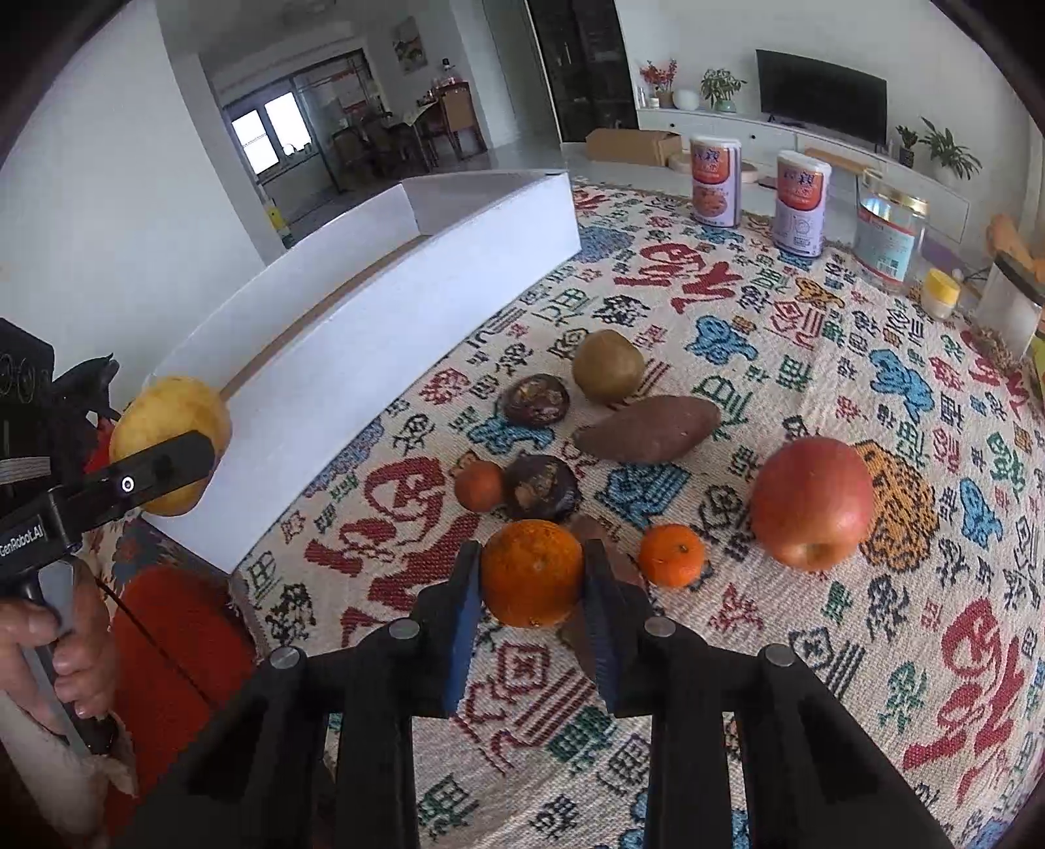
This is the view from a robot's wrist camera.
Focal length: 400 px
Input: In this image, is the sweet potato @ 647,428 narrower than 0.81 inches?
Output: No
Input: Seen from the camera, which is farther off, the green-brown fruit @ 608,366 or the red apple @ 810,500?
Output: green-brown fruit
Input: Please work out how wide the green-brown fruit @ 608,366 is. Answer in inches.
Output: 1.9
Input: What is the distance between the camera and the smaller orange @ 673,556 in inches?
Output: 7.0
